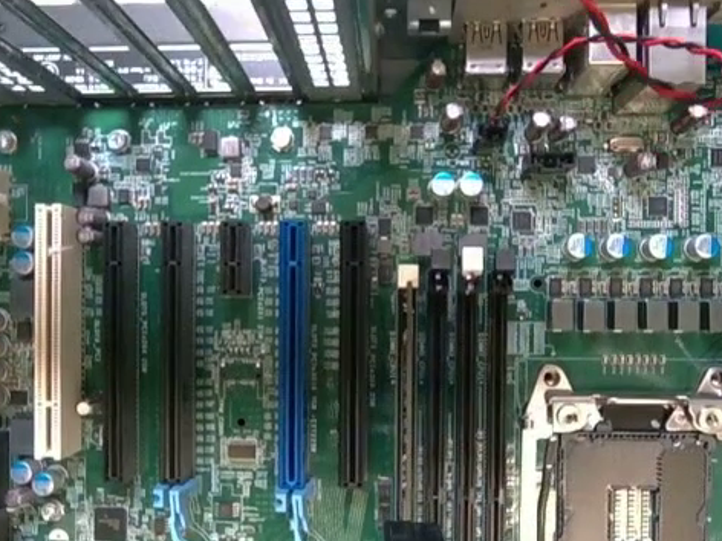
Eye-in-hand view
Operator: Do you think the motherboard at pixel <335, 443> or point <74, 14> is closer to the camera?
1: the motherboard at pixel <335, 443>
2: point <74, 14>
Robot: 2
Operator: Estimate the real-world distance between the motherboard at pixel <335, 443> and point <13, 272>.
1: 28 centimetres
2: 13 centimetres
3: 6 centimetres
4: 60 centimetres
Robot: 2
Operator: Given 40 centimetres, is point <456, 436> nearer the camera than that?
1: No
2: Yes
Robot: 2
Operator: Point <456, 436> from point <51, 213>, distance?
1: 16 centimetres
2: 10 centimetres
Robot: 1
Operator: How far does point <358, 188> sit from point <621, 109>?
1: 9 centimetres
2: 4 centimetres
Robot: 1
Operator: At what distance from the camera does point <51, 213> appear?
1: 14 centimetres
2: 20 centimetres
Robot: 2
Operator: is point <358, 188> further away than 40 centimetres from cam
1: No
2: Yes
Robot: 1
